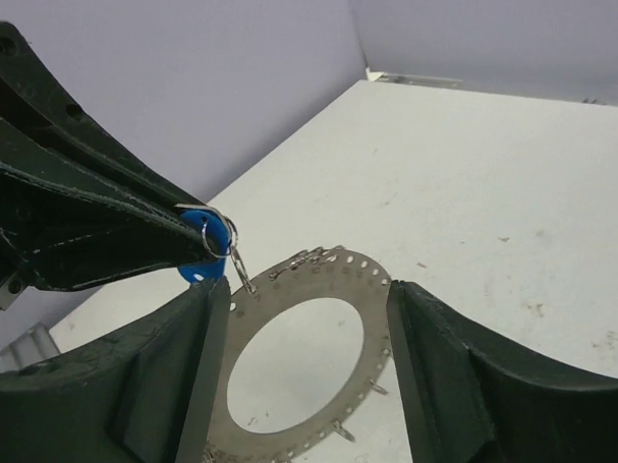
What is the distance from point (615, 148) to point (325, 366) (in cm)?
43.2

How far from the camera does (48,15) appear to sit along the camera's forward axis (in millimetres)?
531

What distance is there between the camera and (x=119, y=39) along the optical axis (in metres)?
0.59

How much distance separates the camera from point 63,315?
2.136ft

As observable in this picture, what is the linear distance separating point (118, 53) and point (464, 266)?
52.2 centimetres

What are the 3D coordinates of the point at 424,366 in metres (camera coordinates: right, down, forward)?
(0.027, 0.032, 0.105)

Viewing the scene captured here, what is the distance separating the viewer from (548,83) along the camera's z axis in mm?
677

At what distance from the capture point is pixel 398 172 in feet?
2.06

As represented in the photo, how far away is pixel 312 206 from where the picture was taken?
636mm

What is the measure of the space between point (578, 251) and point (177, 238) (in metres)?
0.41

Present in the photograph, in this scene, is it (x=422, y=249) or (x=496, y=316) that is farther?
(x=422, y=249)

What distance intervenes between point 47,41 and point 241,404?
0.49 meters

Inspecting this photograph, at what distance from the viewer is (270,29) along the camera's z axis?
74.1cm

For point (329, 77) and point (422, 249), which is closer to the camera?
point (422, 249)

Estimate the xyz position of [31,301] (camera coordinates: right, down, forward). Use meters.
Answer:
(-0.387, 0.098, 0.617)

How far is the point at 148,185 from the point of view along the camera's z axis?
179 mm

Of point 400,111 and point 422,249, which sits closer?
point 422,249
